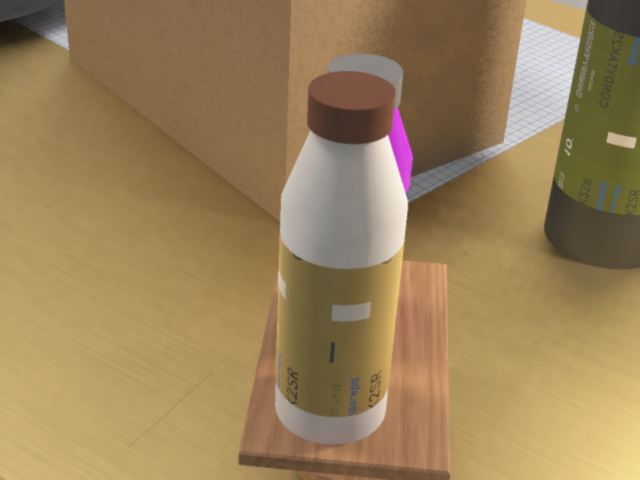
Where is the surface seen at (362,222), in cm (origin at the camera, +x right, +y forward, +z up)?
(1.5, 36.6, 0.6)

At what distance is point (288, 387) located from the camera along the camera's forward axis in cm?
41.6

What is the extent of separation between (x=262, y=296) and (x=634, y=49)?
0.815 ft

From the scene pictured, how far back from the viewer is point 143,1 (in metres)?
0.73

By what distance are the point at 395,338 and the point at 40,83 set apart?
460 millimetres

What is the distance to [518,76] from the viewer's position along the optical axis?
87.5 centimetres

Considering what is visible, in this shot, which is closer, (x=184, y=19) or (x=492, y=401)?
(x=492, y=401)

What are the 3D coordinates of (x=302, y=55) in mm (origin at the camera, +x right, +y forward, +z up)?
(-10, 614, 107)

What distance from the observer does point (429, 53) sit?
681 millimetres

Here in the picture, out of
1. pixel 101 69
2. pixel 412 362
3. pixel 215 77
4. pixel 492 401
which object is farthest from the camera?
pixel 101 69

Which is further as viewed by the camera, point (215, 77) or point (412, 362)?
point (215, 77)

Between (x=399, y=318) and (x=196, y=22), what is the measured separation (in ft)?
0.93

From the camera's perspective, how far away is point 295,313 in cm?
39.4

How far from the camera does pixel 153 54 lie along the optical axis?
744mm

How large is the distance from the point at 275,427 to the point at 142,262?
0.23m

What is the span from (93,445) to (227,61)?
0.27 m

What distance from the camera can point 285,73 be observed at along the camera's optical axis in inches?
24.29

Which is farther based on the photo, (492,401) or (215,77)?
(215,77)

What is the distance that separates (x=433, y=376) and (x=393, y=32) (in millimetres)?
269

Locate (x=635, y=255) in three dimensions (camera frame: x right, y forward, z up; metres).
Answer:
(0.193, 0.645, -0.009)

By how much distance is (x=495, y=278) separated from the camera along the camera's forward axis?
636mm

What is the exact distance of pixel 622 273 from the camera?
2.119ft

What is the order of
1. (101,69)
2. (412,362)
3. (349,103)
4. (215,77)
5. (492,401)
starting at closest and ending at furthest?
(349,103) → (412,362) → (492,401) → (215,77) → (101,69)
